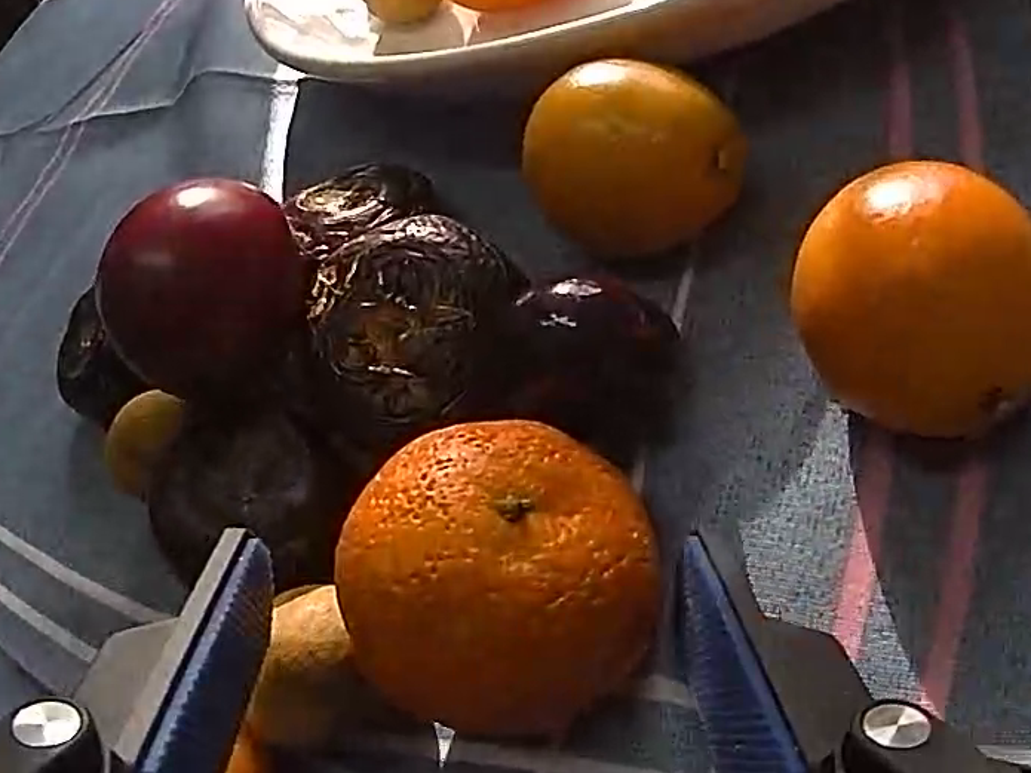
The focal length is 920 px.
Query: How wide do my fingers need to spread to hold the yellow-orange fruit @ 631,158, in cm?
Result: around 3.7 cm
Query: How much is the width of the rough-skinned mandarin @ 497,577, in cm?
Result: around 4.1 cm
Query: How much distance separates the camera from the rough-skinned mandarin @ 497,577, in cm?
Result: around 10.6 cm
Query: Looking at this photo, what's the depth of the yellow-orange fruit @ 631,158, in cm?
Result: around 15.1 cm
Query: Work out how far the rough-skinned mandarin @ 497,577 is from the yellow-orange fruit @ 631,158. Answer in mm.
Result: around 77 mm
